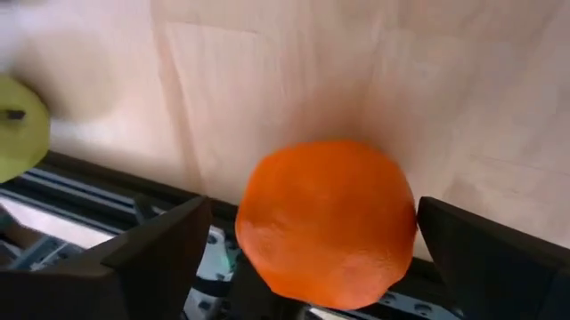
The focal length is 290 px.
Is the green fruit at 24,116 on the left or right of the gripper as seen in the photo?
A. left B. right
A

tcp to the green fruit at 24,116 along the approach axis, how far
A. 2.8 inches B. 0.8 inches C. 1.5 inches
A

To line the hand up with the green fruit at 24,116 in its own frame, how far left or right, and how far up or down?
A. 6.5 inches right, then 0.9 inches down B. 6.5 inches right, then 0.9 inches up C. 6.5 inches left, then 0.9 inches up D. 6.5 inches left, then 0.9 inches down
C

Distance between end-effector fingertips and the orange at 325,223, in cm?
1.2 centimetres

